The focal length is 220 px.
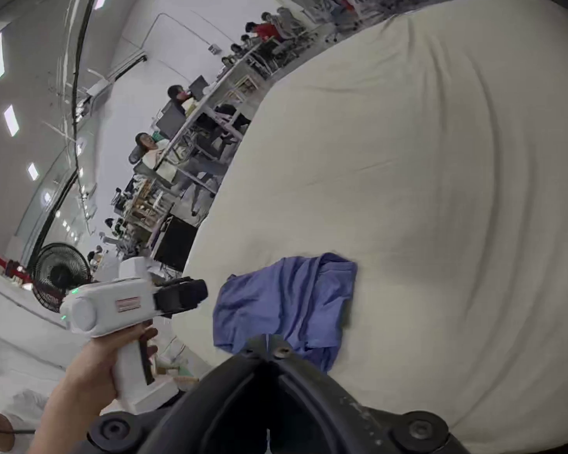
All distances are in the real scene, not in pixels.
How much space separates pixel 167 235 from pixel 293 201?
56.68 inches

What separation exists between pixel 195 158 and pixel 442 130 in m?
2.281

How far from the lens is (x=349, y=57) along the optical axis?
703 mm

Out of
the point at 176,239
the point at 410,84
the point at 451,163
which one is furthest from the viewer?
the point at 176,239

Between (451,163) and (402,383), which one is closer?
(402,383)

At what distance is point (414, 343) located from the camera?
21.3 centimetres

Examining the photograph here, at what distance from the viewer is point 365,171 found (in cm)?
39.5

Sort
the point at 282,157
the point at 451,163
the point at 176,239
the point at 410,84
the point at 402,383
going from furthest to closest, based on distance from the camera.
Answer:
the point at 176,239
the point at 282,157
the point at 410,84
the point at 451,163
the point at 402,383

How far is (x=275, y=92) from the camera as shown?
110.7 cm

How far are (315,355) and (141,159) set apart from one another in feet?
9.211

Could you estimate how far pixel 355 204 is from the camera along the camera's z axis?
1.241 feet

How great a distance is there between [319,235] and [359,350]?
212mm

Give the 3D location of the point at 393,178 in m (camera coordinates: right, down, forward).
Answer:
(0.187, -0.084, 0.343)

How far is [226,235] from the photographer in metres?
0.665

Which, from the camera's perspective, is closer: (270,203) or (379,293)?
(379,293)

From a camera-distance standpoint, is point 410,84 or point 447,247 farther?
point 410,84

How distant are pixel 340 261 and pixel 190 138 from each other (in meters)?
2.335

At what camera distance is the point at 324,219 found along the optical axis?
1.356 ft

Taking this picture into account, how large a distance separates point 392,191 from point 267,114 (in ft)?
2.761

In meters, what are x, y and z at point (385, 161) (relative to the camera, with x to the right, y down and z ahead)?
(0.186, -0.121, 0.370)

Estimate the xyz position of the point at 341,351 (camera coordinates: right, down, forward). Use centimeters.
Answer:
(8.4, 17.3, 27.3)

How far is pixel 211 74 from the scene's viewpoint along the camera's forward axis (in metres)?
6.358

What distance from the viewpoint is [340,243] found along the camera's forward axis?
36.3 cm
